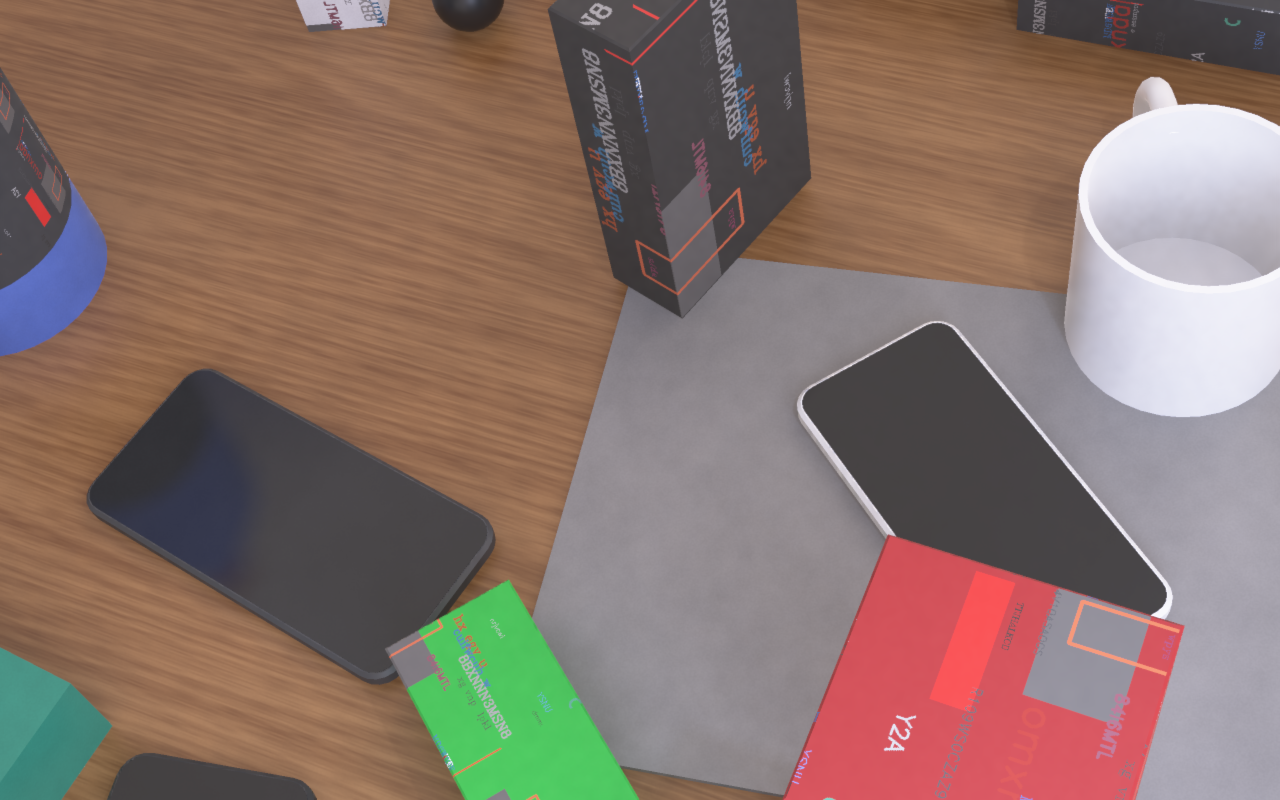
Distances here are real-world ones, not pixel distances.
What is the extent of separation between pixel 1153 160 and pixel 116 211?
0.452 m

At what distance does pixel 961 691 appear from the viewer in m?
0.417

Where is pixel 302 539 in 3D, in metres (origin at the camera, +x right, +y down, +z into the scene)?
(-0.131, 0.054, 0.697)

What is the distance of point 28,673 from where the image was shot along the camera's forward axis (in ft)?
2.118

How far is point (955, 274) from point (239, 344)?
0.990ft

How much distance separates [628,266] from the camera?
0.733 metres

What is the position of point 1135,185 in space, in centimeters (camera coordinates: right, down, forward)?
(19.0, -8.2, 68.9)

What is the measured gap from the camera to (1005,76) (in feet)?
2.577

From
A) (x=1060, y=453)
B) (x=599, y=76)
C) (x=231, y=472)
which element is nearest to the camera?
(x=599, y=76)

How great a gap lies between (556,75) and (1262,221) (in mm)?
318

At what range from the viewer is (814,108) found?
31.12 inches

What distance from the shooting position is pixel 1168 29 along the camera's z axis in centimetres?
76.5

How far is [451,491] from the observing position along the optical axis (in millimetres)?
710

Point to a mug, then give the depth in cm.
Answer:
[1187,230], 71.5 cm

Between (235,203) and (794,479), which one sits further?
(235,203)

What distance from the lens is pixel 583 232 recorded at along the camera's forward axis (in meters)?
0.770

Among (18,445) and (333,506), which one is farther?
(18,445)

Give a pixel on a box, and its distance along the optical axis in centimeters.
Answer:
(684,131), 66.0 centimeters

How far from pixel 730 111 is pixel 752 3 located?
0.147ft
